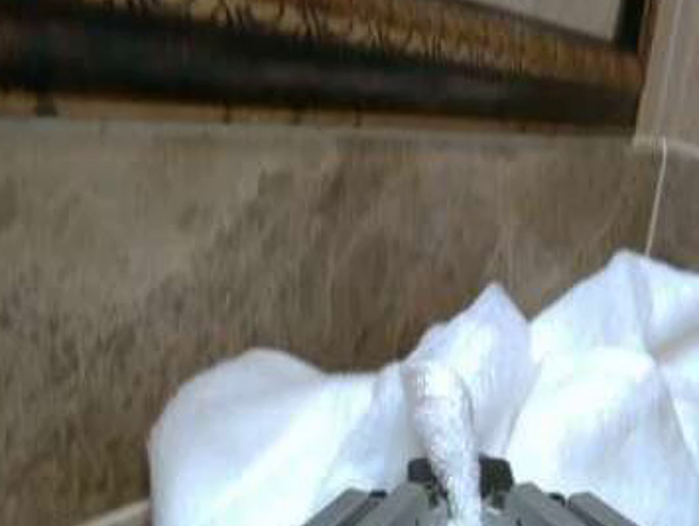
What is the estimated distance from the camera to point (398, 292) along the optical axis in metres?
0.364

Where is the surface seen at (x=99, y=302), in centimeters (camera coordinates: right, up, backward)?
(-9.5, -1.1, -25.8)

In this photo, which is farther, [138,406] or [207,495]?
[138,406]

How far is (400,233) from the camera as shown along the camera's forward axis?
0.357 meters

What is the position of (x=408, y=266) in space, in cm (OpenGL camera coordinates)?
(3.4, -0.2, -36.6)

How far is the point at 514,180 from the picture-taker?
41.7 cm

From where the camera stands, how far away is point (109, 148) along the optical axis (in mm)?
249

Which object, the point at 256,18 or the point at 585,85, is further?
the point at 585,85

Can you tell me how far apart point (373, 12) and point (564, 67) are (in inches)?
6.83

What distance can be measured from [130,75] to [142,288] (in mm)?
63

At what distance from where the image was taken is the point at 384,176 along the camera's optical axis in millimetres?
341

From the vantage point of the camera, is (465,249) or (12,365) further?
(465,249)

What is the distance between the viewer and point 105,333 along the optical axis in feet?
0.860

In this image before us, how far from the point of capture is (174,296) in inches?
10.92

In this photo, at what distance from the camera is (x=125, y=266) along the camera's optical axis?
0.262 m

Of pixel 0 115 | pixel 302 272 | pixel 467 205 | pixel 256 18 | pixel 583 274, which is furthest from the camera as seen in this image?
pixel 583 274

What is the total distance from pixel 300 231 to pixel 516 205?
0.177 m

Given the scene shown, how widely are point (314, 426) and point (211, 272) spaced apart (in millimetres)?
79

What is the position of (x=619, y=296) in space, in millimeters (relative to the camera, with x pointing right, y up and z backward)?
(151, -14, -344)

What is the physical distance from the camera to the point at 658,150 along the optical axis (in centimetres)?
56.9

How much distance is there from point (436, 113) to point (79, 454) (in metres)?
0.215

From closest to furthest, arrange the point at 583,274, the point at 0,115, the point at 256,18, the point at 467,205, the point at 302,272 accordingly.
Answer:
1. the point at 0,115
2. the point at 256,18
3. the point at 302,272
4. the point at 467,205
5. the point at 583,274

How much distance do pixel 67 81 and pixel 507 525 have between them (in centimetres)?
18.4
